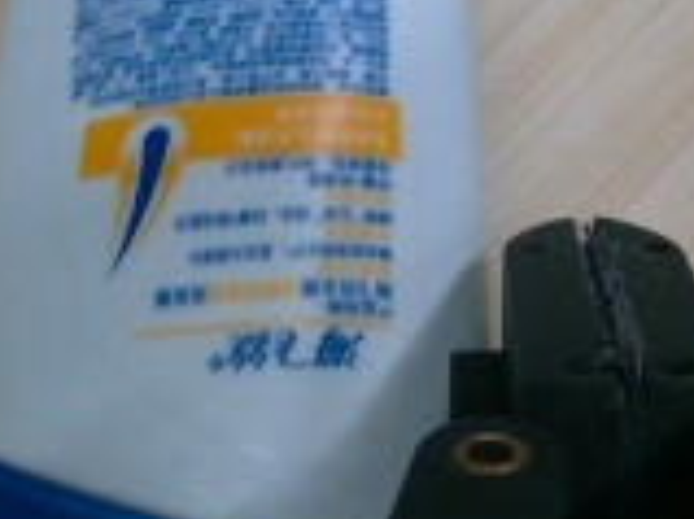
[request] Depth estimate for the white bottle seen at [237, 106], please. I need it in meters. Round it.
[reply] about 0.11 m
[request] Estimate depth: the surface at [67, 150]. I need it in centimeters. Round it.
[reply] about 12 cm
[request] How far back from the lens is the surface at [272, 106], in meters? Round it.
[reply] about 0.11 m
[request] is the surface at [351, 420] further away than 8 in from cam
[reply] no
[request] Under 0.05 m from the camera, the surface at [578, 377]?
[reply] no
